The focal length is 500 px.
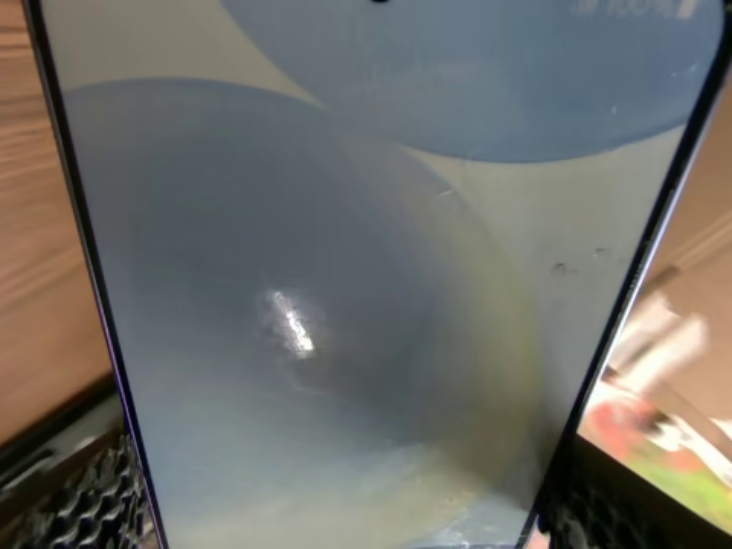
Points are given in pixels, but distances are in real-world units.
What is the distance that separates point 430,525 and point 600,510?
0.031 metres

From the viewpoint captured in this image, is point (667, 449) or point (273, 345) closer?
point (273, 345)

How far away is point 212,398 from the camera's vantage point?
77 millimetres

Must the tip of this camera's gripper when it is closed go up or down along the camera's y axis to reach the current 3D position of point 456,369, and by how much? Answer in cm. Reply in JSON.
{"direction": "up", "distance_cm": 2.0}

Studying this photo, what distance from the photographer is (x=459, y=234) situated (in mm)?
63

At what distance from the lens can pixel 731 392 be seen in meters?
0.894

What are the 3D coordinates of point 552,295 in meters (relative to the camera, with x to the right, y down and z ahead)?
(0.025, 0.003, 0.067)

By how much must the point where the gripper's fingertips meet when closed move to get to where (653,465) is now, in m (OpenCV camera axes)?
(0.596, 0.361, 0.937)

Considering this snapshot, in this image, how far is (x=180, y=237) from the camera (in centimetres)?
6.4

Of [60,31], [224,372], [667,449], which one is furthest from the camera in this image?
[667,449]

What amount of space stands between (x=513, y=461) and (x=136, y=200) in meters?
0.070

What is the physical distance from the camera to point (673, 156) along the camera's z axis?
58mm

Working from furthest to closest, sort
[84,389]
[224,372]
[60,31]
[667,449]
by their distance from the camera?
1. [667,449]
2. [84,389]
3. [224,372]
4. [60,31]

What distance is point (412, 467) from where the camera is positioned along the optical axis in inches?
3.29

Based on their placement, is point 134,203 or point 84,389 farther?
point 84,389

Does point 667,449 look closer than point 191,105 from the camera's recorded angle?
No

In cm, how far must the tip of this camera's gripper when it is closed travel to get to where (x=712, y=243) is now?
91.1

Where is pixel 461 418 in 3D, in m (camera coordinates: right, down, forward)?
(0.015, 0.022, 0.078)

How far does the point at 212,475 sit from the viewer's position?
8.6 cm

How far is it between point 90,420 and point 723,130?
2.930 ft

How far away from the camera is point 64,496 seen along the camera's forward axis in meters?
0.066

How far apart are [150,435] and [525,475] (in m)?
0.064

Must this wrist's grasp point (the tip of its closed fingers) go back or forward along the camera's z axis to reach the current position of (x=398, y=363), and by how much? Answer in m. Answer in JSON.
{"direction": "back", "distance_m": 0.022}

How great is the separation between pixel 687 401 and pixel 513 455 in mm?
1056

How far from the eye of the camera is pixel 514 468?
8.3cm

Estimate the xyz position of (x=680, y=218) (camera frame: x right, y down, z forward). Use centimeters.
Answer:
(50.9, -9.0, 81.2)

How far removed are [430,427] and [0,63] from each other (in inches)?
6.39
